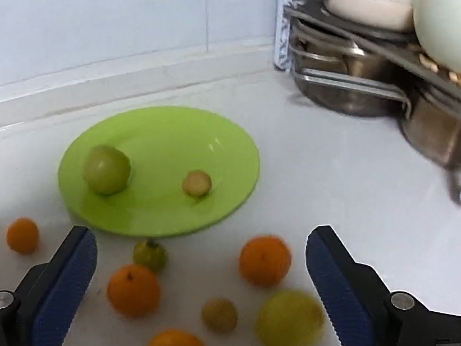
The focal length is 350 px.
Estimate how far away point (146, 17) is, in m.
0.493
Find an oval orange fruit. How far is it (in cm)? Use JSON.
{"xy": [132, 292], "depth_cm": 22.5}
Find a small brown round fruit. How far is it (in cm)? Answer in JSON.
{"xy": [219, 312], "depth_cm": 22.1}
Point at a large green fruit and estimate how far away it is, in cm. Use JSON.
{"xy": [107, 168], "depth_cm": 32.6}
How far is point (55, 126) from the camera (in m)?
0.469
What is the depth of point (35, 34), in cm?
43.9
